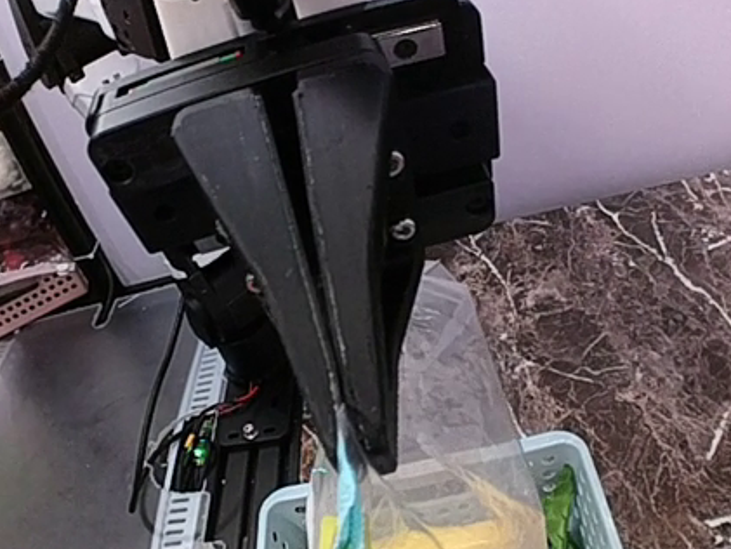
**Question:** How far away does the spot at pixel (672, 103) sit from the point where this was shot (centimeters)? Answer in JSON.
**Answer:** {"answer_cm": 64.6}

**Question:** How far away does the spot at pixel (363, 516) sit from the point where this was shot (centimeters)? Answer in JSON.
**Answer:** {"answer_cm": 9.0}

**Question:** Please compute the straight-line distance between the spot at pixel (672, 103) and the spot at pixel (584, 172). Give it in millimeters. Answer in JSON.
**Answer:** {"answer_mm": 146}

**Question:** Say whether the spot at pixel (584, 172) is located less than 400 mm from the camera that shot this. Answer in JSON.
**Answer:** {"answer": false}

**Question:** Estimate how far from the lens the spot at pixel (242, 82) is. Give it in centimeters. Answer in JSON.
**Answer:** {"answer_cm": 12.3}

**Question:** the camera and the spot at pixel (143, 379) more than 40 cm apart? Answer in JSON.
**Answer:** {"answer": true}

